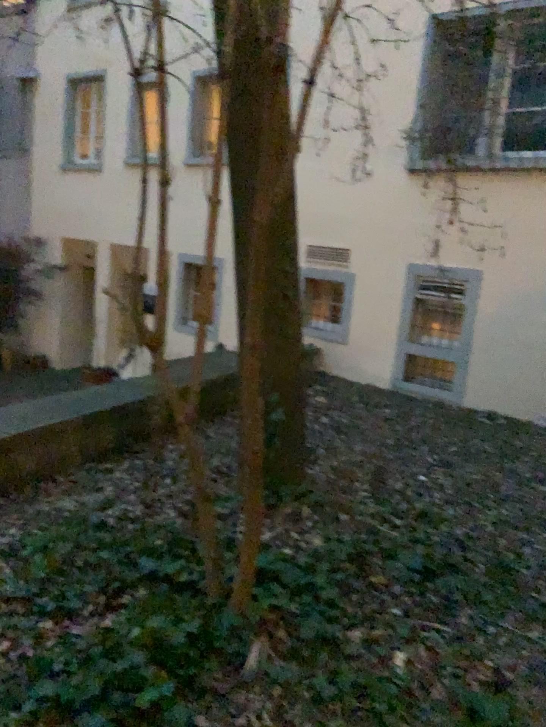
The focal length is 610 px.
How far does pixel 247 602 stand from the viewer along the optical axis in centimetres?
214

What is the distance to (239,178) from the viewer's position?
116 inches

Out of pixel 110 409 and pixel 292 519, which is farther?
pixel 110 409

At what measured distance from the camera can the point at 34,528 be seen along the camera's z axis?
9.92 feet

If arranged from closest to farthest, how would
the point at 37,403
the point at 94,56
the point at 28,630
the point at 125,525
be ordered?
1. the point at 28,630
2. the point at 94,56
3. the point at 125,525
4. the point at 37,403

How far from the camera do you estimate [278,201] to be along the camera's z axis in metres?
3.05

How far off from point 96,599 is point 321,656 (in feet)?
2.89

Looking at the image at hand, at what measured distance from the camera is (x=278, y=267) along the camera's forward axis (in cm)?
306

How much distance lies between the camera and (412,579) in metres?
2.58

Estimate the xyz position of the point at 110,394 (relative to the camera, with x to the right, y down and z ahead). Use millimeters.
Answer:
(-1139, 278, 4312)

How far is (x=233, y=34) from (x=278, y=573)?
2370 mm

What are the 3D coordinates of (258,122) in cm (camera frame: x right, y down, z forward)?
(-6, -113, 294)

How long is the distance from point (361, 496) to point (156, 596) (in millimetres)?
1418

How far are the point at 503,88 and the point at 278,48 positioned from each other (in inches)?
48.3

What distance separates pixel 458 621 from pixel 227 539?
0.95m

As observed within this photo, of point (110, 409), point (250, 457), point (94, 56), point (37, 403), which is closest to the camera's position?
point (250, 457)

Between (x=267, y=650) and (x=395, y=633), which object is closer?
(x=267, y=650)

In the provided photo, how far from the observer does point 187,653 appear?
1.94 metres

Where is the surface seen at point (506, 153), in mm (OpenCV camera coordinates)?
(800, -692, 2082)

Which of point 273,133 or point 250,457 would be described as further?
point 273,133

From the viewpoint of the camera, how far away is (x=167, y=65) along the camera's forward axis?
6.32ft

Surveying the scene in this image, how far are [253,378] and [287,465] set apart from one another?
1.20m

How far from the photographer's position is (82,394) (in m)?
4.25
